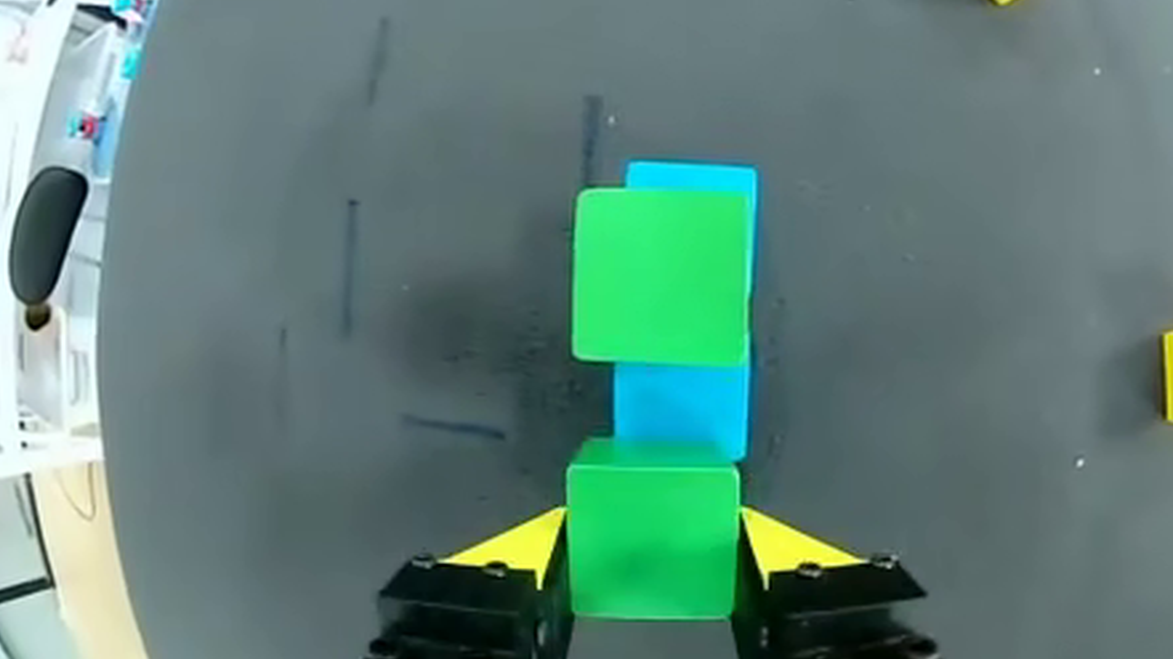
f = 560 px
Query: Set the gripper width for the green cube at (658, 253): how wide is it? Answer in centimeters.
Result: 2.9 cm.
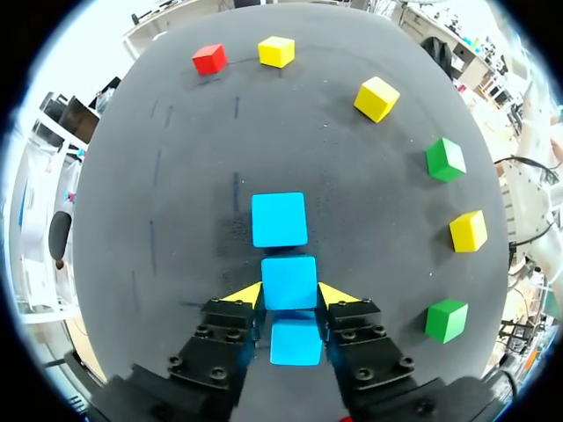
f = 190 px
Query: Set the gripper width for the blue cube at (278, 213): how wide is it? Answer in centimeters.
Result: 3.0 cm.
